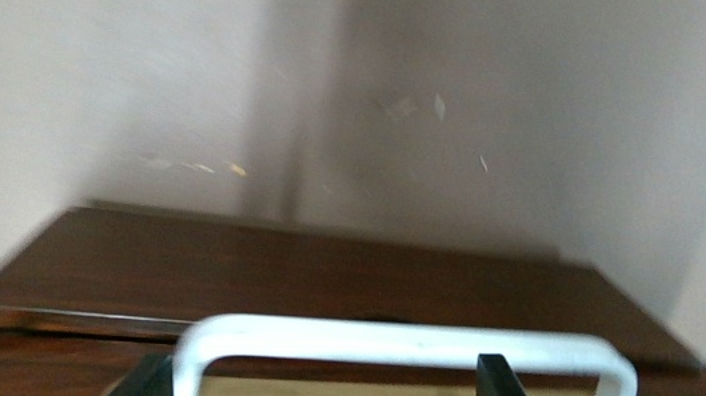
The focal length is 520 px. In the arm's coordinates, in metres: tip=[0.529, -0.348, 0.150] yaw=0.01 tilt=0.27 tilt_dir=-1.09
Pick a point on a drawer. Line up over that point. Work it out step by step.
Drawer: pixel (327, 307)
Where the gripper would land: (324, 357)
Error right in the picture: about 0.005 m
Error up in the picture: about -0.023 m (as if seen from straight overhead; perspective puts the point's pixel above the landing spot)
Picture right, in the arm's axes = (cos(yaw), sin(yaw)) = (cos(0.01), sin(0.01)) = (1.000, 0.010)
Picture up, in the arm's axes = (-sin(yaw), cos(yaw)) = (-0.010, 1.000)
Move = error right * picture right + error up * picture up = 0.005 * (1.000, 0.010) + (-0.023) * (-0.010, 1.000) = (0.005, -0.023) m
New position = tip + move = (0.529, -0.348) + (0.005, -0.023) = (0.534, -0.371) m
Distance to move = sqrt(0.005^2 + (-0.023)^2) = 0.024 m
Lined up before moving (within 0.02 m)? 0.024 >= 0.02, so no
